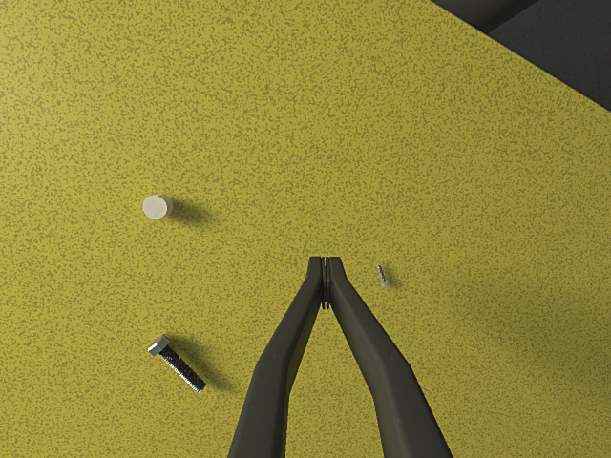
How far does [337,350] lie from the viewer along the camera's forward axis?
0.884ft

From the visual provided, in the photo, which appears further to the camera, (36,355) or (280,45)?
(36,355)

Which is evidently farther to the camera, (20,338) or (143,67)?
(20,338)

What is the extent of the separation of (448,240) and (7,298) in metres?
0.363

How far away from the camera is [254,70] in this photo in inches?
8.63

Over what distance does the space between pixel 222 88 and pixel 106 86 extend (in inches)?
3.22

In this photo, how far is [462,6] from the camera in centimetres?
40.3

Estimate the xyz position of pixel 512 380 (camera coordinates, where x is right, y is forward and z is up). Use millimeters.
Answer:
(202, 292, -148)

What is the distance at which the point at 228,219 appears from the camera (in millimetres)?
239

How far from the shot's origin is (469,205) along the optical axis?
0.831 feet

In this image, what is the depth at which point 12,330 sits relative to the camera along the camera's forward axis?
242mm

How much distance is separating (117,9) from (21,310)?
0.789ft

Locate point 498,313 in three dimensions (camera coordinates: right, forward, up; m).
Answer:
(0.179, 0.276, -0.078)

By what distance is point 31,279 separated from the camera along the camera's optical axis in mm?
235

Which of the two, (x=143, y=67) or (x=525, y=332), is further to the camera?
(x=525, y=332)

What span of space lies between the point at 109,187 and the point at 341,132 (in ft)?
0.599

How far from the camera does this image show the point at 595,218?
0.265 meters

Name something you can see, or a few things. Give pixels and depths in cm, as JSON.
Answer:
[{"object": "cap", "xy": [158, 206], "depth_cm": 21.9}, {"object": "bolt", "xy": [384, 280], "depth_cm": 25.5}]
